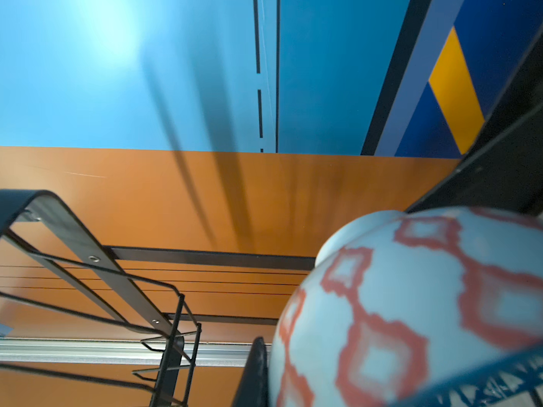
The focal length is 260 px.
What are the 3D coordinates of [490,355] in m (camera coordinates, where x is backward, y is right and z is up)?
(-0.046, 0.040, -0.026)

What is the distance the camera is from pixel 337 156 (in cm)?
19.7

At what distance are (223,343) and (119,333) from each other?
24.4 cm

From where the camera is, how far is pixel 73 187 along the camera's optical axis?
0.777ft

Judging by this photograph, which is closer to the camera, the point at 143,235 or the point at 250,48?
the point at 250,48

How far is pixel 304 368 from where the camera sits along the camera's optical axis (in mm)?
62

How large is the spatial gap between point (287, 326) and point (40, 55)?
0.195 meters

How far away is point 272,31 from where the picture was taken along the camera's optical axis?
13.6 cm

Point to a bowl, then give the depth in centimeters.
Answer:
(434,318), 5.3 centimeters

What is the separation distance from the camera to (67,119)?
0.184 m

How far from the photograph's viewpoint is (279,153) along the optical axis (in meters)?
0.198

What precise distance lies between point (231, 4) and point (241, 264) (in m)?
0.263

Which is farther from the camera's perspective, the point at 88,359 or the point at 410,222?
the point at 88,359

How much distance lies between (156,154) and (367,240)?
0.182 metres

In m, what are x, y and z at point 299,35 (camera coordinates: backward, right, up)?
(-0.137, 0.015, 0.084)

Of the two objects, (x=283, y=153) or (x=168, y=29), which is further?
(x=283, y=153)

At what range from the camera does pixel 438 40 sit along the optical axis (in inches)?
5.32

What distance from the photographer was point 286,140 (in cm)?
18.9
